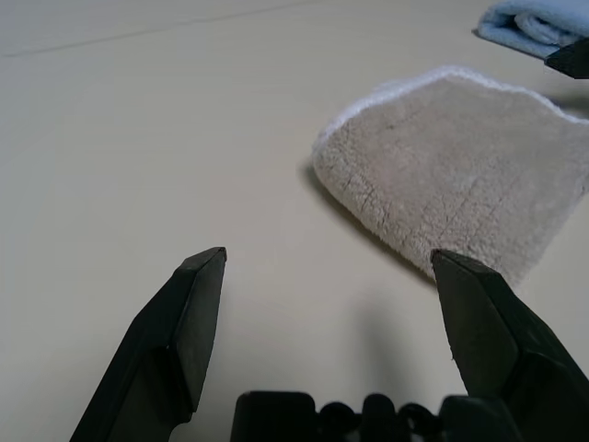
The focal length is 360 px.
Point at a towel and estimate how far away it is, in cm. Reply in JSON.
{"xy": [456, 160], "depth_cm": 21.0}
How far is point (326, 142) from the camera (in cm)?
20.7
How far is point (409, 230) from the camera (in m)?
0.182
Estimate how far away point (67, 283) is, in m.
0.164
